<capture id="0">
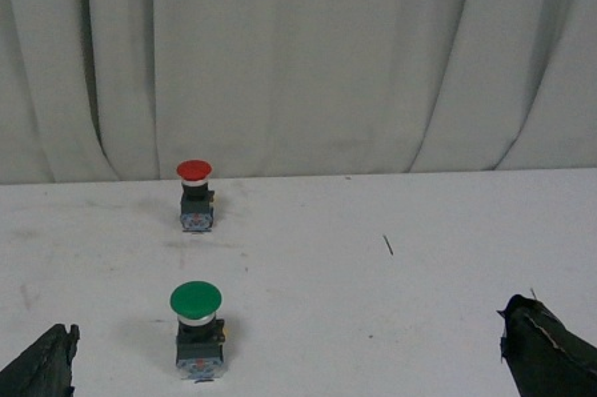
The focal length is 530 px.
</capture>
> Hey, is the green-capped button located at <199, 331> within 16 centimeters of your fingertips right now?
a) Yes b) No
b
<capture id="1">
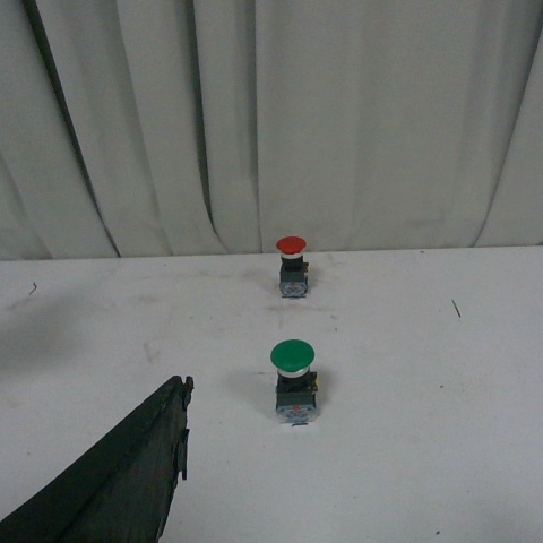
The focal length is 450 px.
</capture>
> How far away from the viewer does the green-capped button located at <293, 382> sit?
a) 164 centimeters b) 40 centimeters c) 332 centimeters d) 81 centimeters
b
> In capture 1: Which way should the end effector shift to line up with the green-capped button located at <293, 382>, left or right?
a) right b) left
b
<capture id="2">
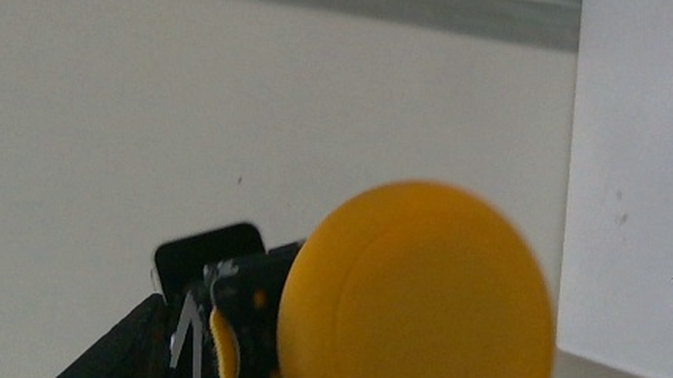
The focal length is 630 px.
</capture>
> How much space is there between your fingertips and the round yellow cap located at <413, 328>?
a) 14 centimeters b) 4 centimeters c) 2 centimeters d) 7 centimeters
c
